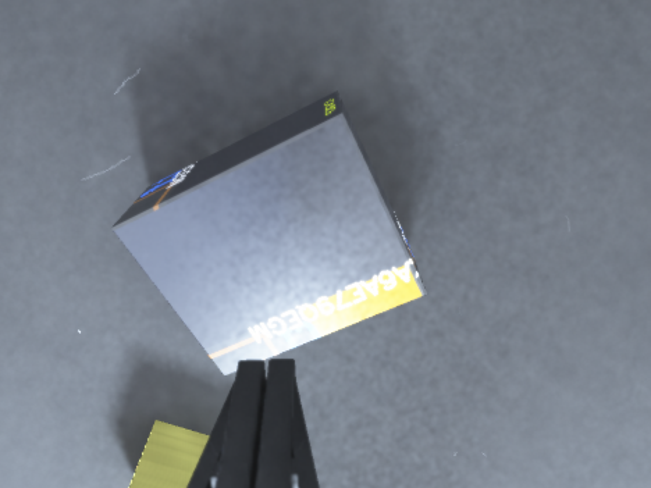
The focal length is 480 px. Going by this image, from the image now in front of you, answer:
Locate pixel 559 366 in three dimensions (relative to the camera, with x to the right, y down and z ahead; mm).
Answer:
(88, 46, 182)

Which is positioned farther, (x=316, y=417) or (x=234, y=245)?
(x=316, y=417)

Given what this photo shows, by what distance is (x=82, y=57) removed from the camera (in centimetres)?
13.0

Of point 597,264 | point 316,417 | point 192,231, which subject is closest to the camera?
point 192,231

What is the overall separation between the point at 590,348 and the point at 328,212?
123 mm

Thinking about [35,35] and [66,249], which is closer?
[35,35]

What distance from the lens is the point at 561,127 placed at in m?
0.141

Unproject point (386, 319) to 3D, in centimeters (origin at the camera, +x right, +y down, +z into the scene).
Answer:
(2.1, 2.7, 17.1)

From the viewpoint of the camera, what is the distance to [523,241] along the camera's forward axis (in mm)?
158

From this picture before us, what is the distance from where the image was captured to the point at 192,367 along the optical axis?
0.180m

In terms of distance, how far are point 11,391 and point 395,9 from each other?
0.191 metres

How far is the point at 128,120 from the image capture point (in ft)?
0.454

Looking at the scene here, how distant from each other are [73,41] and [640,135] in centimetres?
16.3

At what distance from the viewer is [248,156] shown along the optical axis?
116mm

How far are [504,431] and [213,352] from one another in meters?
0.129

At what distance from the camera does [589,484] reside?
0.699 feet

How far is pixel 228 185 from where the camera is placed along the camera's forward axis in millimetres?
115
